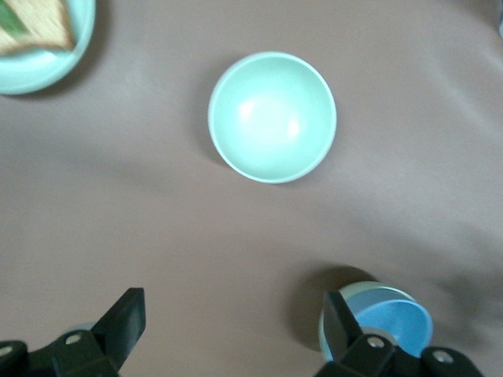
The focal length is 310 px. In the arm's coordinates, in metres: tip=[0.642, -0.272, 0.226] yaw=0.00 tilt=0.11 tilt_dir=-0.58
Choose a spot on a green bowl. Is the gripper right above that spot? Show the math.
Green bowl: at (366, 288)
Spot straight below the gripper: (228, 214)
Offset right in the image ≈ 0.165 m
Offset up in the image ≈ -0.091 m
Image right, in the arm's axes = (cos(yaw), sin(yaw)) = (cos(0.00), sin(0.00)) = (1.000, 0.000)
Image up, in the arm's axes = (-sin(yaw), cos(yaw)) = (0.000, 1.000)
Move = offset right × image right + offset up × image up = 0.165 × (1.000, 0.000) + (-0.091) × (0.000, 1.000) = (0.165, -0.091) m
New position = tip + move = (0.642, -0.272) + (0.165, -0.091) = (0.807, -0.363) m
Length of the move = √(0.165² + (-0.091)²) = 0.188 m
Lined up (within 0.02 m)? 0.188 ≥ 0.02, so no
